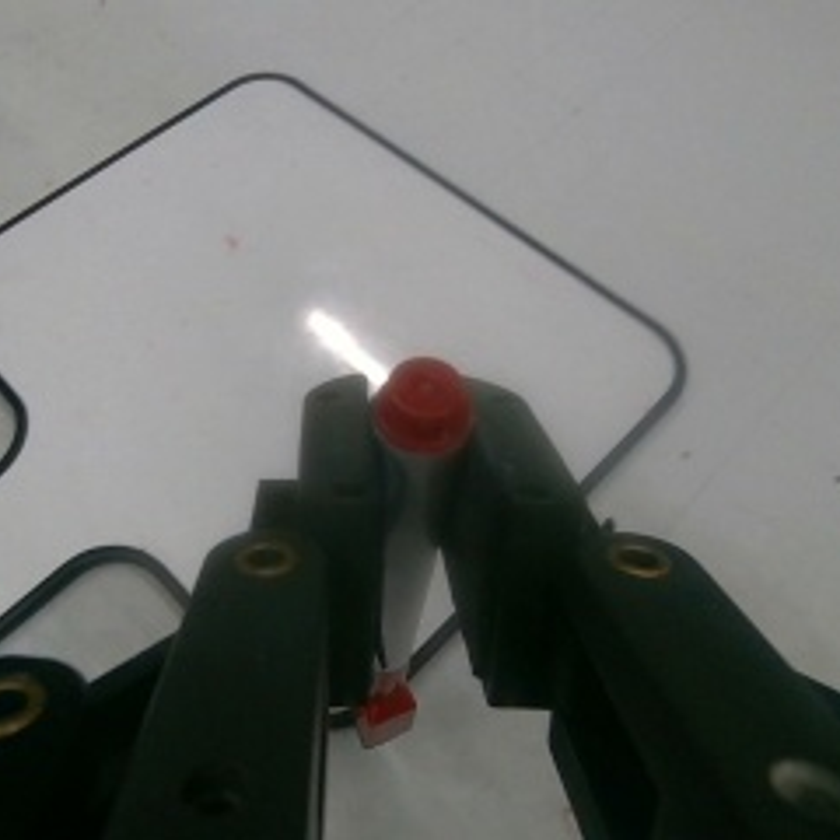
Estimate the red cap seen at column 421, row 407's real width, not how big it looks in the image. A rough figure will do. 1cm.
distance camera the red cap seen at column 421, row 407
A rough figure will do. 9cm.
